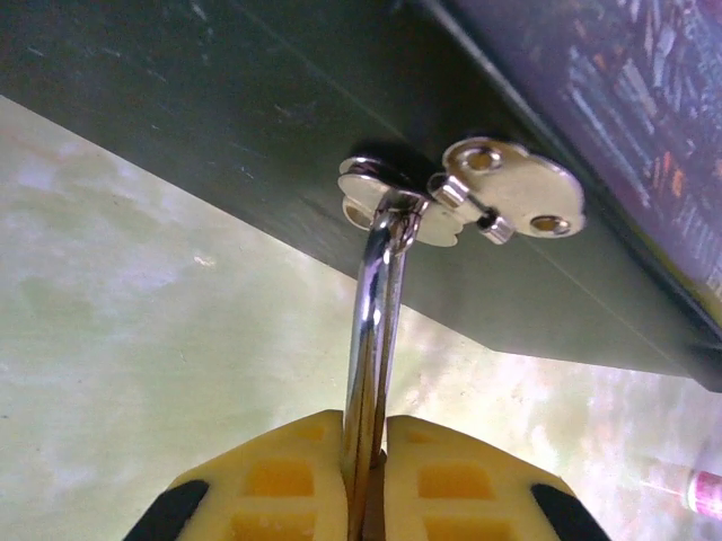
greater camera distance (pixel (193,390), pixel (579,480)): Pixel (579,480).
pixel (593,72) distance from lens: 5.3 cm.
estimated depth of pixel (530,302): 10.1 cm.
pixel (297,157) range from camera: 7.2 cm.
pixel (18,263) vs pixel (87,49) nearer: Pixel (87,49).
